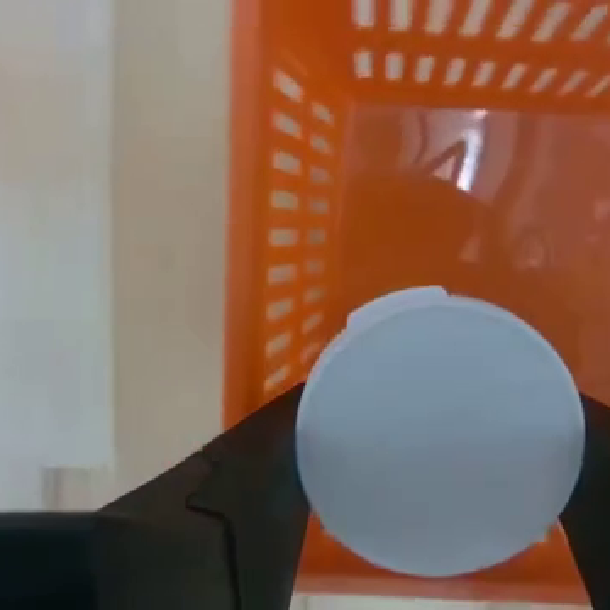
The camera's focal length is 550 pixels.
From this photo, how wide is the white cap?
Roughly 0.045 m
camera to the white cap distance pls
Roughly 0.084 m
